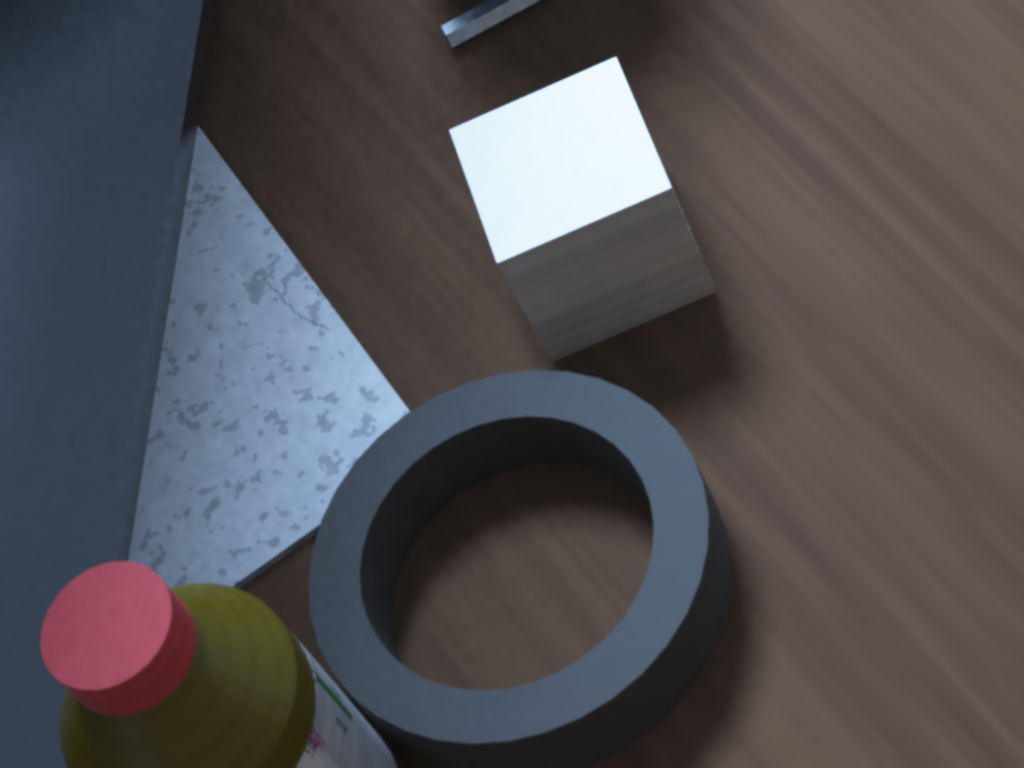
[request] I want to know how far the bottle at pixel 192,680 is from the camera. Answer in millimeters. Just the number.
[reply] 542
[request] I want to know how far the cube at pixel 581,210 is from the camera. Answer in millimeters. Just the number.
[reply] 649
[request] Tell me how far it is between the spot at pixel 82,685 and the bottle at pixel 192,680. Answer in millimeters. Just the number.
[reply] 24
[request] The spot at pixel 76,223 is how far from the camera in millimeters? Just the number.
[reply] 750
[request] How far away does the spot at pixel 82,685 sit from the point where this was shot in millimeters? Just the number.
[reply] 530
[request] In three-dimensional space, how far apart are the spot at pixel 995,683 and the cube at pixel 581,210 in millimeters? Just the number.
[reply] 157
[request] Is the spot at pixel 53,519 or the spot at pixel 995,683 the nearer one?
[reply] spot at pixel 995,683
